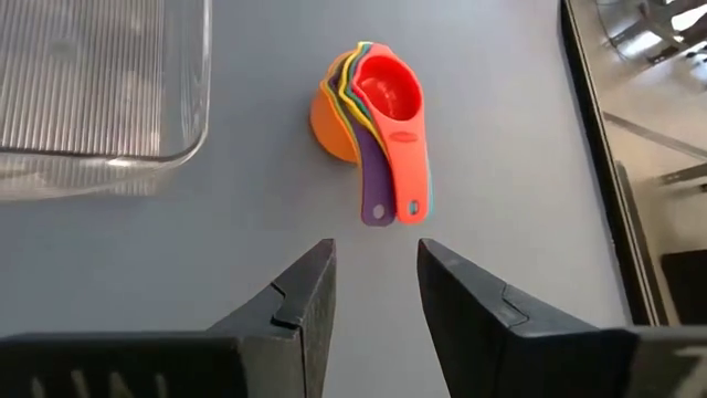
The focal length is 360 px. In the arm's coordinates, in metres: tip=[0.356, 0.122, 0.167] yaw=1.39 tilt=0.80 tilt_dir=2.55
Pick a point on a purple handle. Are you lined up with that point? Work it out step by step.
Purple handle: pixel (375, 182)
Spot straight below the gripper: (280, 301)
Offset right in the image ≈ 0.054 m
Offset up in the image ≈ 0.082 m
Image right, in the arm's axes = (cos(yaw), sin(yaw)) = (cos(1.39), sin(1.39)) = (0.180, 0.984)
Image up, in the arm's axes = (-sin(yaw), cos(yaw)) = (-0.984, 0.180)
Move = offset right · image right + offset up · image up = 0.054 · (0.180, 0.984) + 0.082 · (-0.984, 0.180) = (-0.071, 0.068) m
New position = tip + move = (0.356, 0.122) + (-0.071, 0.068) = (0.285, 0.190) m
Length of the move = √((-0.071)² + 0.068²) = 0.098 m
Lined up (within 0.02 m)? 0.098 ≥ 0.02, so no
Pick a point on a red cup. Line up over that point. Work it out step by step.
Red cup: pixel (389, 88)
Spot straight below the gripper: (280, 301)
Offset right in the image ≈ 0.066 m
Offset up in the image ≈ 0.165 m
Image right, in the arm's axes = (cos(yaw), sin(yaw)) = (cos(1.39), sin(1.39)) = (0.180, 0.984)
Image up, in the arm's axes = (-sin(yaw), cos(yaw)) = (-0.984, 0.180)
Move = offset right · image right + offset up · image up = 0.066 · (0.180, 0.984) + 0.165 · (-0.984, 0.180) = (-0.150, 0.095) m
New position = tip + move = (0.356, 0.122) + (-0.150, 0.095) = (0.206, 0.217) m
Length of the move = √((-0.150)² + 0.095²) = 0.178 m
Lined up before the move (within 0.02 m)? 0.178 ≥ 0.02, so no
